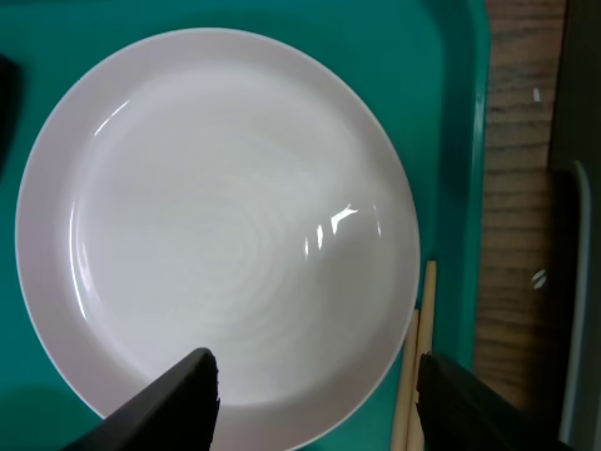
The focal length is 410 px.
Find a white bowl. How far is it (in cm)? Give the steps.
Pixel: (215, 232)
Endpoints: (23, 178), (414, 295)
Size in the image = sqrt((414 - 23)**2 + (295 - 178)**2) = 408 px
Actual size ~ 18.9 cm
Distance from the camera = focal length * actual size / size in the image = 410 * 18.9 / 408 = 19.0 cm
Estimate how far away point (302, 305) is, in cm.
18.5
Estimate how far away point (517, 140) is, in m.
0.166
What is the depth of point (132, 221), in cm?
20.0
